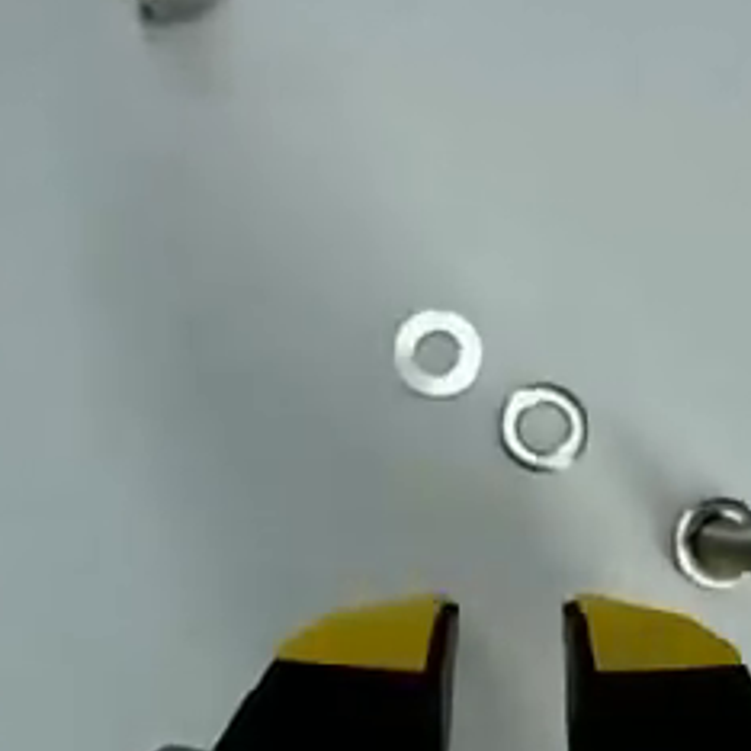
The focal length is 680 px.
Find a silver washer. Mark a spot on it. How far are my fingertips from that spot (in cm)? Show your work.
Where the fingertips would meet: at (538, 579), depth: about 12.8 cm
Silver washer: at (438, 322), depth: about 15.4 cm
Ahead = object depth - fingertip depth = 15.4 - 12.8 = 2.6 cm
Right of the fingertips: about -2.1 cm
Down from the fingertips: about -5.1 cm
Total distance = sqrt(ahead^2 + right^2 + down^2) = sqrt(2.6^2 + (-2.1)^2 + (-5.1)^2) = 6.1 cm
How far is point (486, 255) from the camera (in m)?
0.159
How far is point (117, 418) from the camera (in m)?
0.149
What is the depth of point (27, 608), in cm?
13.4
